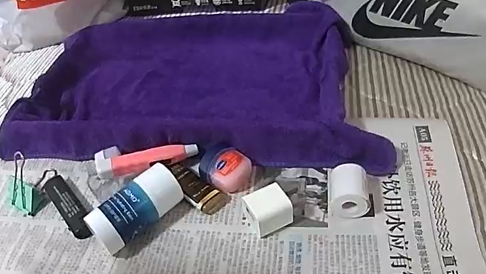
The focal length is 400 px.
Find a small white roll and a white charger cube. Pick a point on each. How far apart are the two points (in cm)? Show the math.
Small white roll: pixel (350, 188), depth ~ 28.8 cm
White charger cube: pixel (265, 208), depth ~ 28.1 cm
Gap in the image plane ~ 6.2 cm
Depth gap = 28.8 - 28.1 = 0.7 cm
Total distance = sqrt(gap in the image plane**2 + depth gap**2) = sqrt(6.2**2 + 0.7**2) = 6.2 cm
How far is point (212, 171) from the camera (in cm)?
31.4
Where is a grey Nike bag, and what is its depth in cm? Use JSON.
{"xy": [459, 0], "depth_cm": 36.1}
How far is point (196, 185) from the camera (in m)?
0.32
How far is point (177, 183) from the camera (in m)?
0.29
